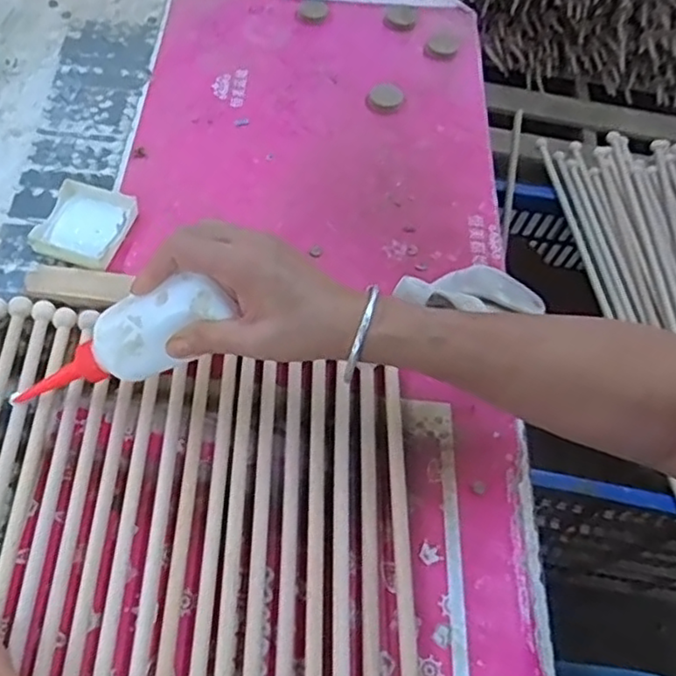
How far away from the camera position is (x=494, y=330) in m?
0.412

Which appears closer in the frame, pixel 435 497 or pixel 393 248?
pixel 435 497

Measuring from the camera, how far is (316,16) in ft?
2.413

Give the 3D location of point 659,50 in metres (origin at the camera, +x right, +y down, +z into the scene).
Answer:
(0.682, -0.623, 1.501)

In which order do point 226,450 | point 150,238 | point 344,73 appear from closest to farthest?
1. point 226,450
2. point 150,238
3. point 344,73

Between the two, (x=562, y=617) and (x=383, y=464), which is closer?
(x=383, y=464)

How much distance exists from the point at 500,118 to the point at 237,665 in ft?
4.299

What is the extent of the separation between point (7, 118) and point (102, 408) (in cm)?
33.9

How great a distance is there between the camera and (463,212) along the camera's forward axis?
62.1 centimetres

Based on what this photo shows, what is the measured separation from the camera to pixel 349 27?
73.7 centimetres

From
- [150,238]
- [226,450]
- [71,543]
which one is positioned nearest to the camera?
[71,543]

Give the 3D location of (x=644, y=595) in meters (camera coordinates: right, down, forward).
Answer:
(0.469, 0.398, 1.106)

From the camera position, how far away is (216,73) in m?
0.670

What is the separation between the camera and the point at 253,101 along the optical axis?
2.161ft

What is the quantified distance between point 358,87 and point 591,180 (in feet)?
1.525

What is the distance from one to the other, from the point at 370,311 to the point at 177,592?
22.1 cm

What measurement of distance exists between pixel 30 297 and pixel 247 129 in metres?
0.274

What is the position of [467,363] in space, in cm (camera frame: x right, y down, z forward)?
(7.6, 1.5, 41.0)

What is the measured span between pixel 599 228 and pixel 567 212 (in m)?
0.049

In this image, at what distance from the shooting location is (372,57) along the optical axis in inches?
28.16

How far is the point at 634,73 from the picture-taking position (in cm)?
156.0

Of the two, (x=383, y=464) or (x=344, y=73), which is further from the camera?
(x=344, y=73)

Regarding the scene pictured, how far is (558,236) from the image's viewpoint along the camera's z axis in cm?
104.3
